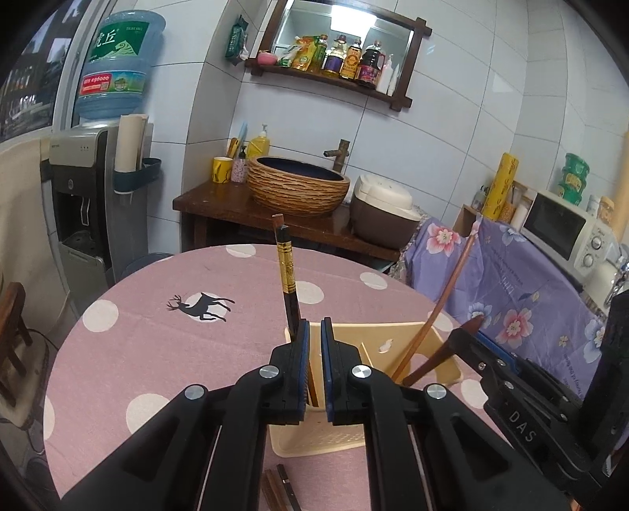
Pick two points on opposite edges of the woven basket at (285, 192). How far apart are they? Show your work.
Real span ≈ 33.3 cm
Edges: (247, 177), (342, 199)
Apparent span = √((342 - 247)² + (199 - 177)²) = 98 px
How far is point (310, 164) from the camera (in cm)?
99.3
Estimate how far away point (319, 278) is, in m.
0.52
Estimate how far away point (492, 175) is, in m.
1.03
